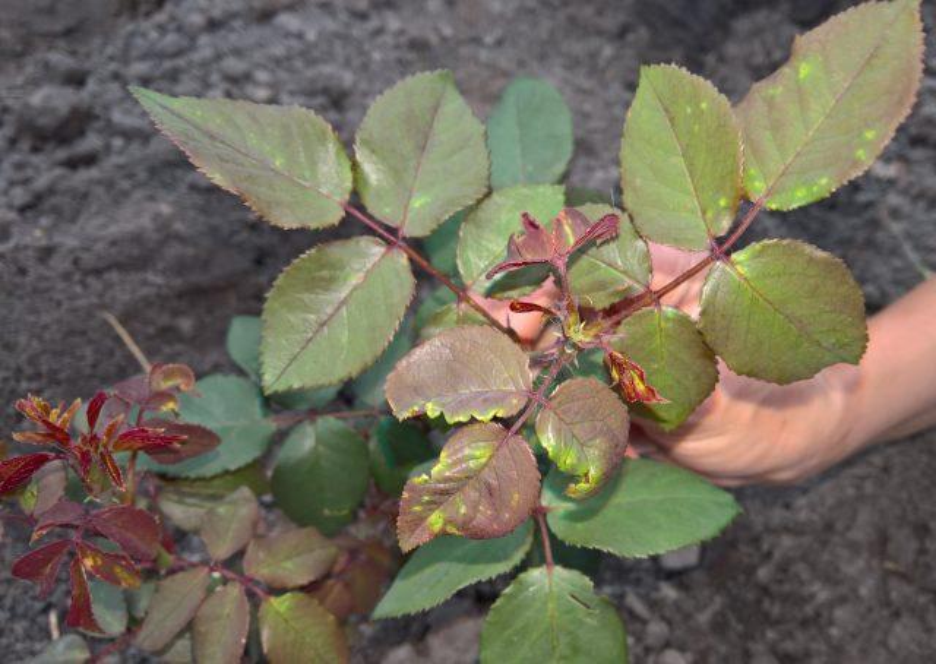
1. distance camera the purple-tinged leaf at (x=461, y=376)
About 41.8 centimeters from the camera.
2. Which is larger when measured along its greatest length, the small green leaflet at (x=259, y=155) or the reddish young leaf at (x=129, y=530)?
The small green leaflet.
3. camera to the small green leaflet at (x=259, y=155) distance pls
44.9 centimeters or so.
